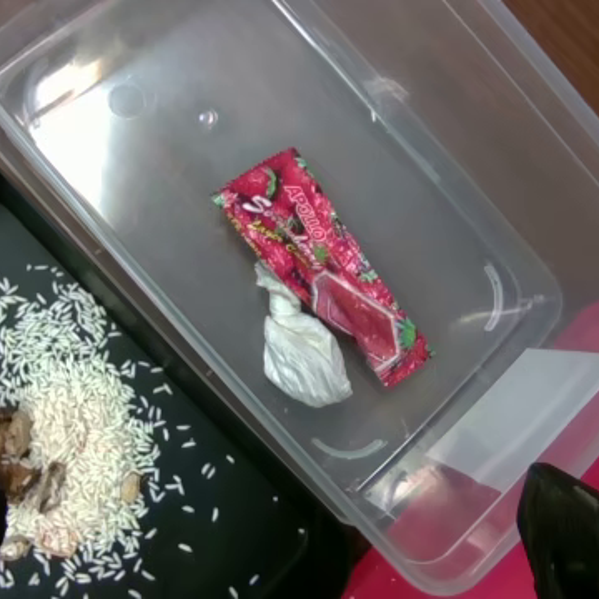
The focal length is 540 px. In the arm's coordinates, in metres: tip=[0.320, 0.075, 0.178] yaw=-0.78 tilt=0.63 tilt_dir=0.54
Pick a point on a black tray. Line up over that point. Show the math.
Black tray: at (282, 531)
Spot straight below the gripper: (195, 419)
Offset right in the image: about 0.046 m
Offset up in the image: about -0.058 m
Image right, in the arm's axes = (cos(yaw), sin(yaw)) = (cos(-0.78), sin(-0.78)) = (0.711, -0.703)
Image up, in the arm's axes = (-sin(yaw), cos(yaw)) = (0.703, 0.711)
Move = offset right * image right + offset up * image up = 0.046 * (0.711, -0.703) + (-0.058) * (0.703, 0.711) = (-0.008, -0.074) m
New position = tip + move = (0.320, 0.075) + (-0.008, -0.074) = (0.312, 0.001) m
Length of the move = sqrt((-0.008)^2 + (-0.074)^2) = 0.074 m
Lined up already (within 0.02 m)? 0.074 >= 0.02, so no
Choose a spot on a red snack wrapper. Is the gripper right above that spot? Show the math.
Red snack wrapper: at (273, 202)
Spot straight below the gripper: (195, 419)
Offset right in the image: about 0.036 m
Offset up in the image: about 0.112 m
Image right, in the arm's axes = (cos(yaw), sin(yaw)) = (cos(-0.78), sin(-0.78)) = (0.711, -0.703)
Image up, in the arm's axes = (-sin(yaw), cos(yaw)) = (0.703, 0.711)
Move = offset right * image right + offset up * image up = 0.036 * (0.711, -0.703) + 0.112 * (0.703, 0.711) = (0.104, 0.054) m
New position = tip + move = (0.320, 0.075) + (0.104, 0.054) = (0.424, 0.129) m
Length of the move = sqrt(0.104^2 + 0.054^2) = 0.117 m
Lined up (within 0.02 m)? 0.117 >= 0.02, so no
